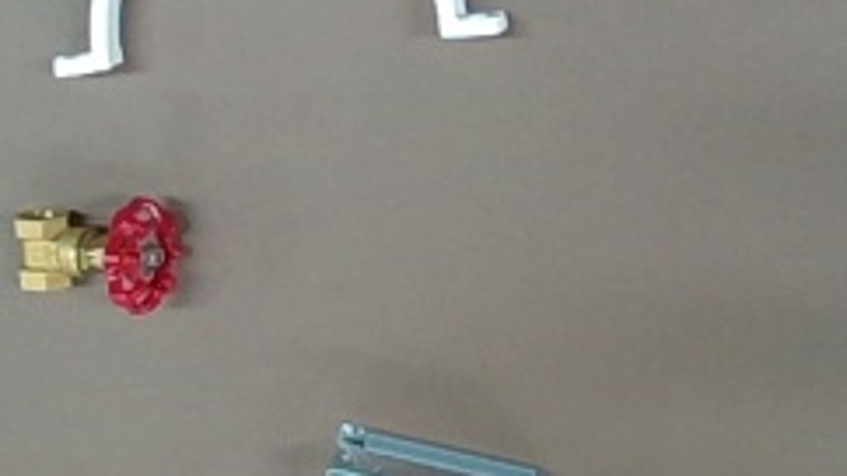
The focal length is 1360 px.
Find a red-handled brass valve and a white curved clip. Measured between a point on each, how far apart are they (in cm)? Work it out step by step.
Red-handled brass valve: at (138, 253), depth ≈ 60.1 cm
White curved clip: at (463, 26), depth ≈ 58.3 cm
Difference across the image ≈ 17.4 cm
Depth difference = 60.1 − 58.3 = 1.8 cm
Straight-line distance = √(difference across the image² + depth difference²) = √(17.4² + 1.8²) = 17.5 cm
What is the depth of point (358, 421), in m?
0.647
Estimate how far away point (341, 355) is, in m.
0.642
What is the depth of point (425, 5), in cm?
60.7
